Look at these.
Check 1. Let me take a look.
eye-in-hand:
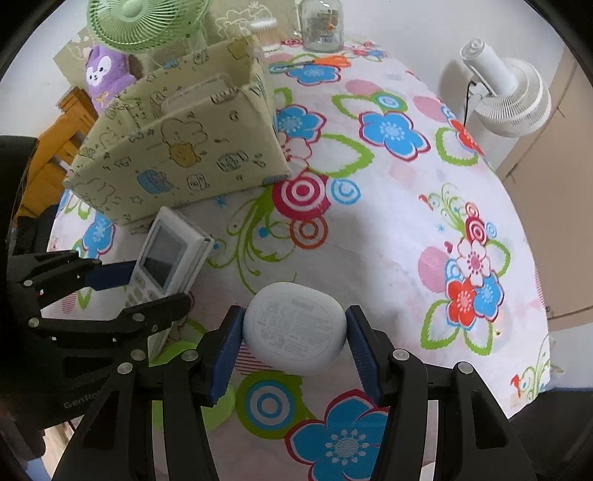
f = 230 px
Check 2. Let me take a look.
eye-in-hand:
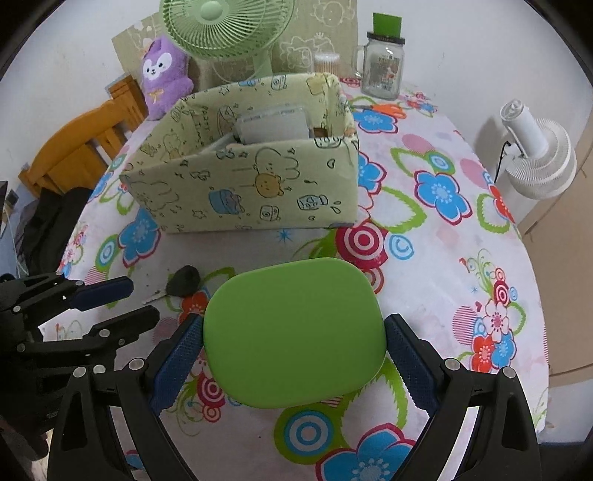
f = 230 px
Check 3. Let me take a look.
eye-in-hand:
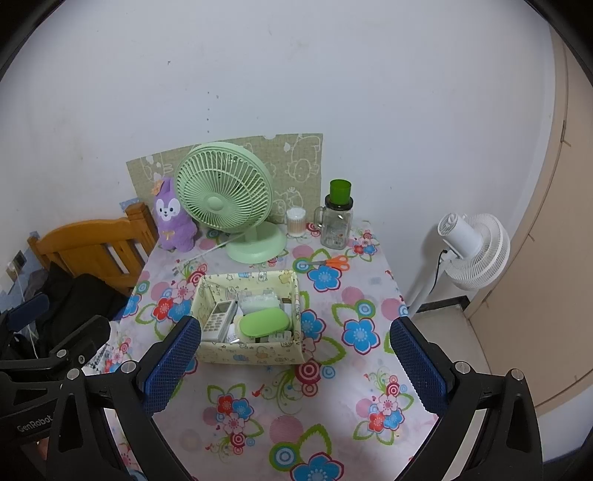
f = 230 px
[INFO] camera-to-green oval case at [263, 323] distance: 40 cm
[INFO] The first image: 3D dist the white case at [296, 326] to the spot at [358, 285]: 8 cm
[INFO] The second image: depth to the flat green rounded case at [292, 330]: 10 cm
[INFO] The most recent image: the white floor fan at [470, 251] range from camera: 59 cm
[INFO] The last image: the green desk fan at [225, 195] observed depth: 41 cm
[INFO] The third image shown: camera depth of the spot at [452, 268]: 66 cm
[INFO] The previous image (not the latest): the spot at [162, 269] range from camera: 21 cm
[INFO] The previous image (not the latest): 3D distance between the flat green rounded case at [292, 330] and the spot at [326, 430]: 10 cm
